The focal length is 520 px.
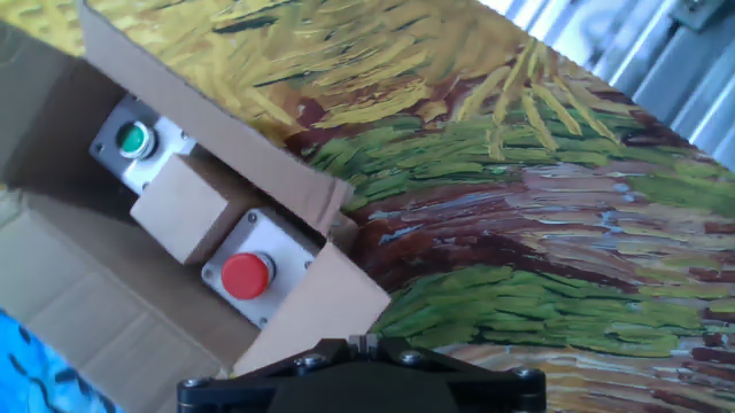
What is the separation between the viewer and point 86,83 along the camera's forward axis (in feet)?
1.216

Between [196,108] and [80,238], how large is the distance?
0.144 metres

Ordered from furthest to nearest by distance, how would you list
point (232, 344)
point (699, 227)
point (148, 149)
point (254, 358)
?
1. point (699, 227)
2. point (148, 149)
3. point (232, 344)
4. point (254, 358)

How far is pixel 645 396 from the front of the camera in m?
0.437

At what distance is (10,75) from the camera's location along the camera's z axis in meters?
0.338

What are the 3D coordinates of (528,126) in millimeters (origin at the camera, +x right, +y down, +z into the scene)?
(136, -64, 446)

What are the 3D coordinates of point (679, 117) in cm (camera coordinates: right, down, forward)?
(25.5, -6.9, 43.1)

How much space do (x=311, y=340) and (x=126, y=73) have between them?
0.201 meters

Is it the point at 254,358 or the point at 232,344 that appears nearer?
the point at 254,358

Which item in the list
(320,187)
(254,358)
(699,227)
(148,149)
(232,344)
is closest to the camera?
(320,187)

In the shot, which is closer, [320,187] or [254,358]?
[320,187]

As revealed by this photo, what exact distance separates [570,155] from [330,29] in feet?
0.780

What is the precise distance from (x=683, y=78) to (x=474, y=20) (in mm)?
178

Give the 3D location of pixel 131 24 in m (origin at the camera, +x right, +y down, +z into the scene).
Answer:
(-0.226, -0.167, 0.494)

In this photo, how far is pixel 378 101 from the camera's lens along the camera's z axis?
0.463 m

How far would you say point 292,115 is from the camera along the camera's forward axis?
0.473 metres

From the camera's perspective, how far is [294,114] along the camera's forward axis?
473mm

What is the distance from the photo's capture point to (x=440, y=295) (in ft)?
1.504

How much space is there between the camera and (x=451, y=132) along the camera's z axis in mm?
455

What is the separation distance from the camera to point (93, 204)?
42.9 centimetres

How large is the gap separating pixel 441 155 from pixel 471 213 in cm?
5.8

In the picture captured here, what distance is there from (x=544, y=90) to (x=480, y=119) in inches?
2.31

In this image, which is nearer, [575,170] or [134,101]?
[134,101]
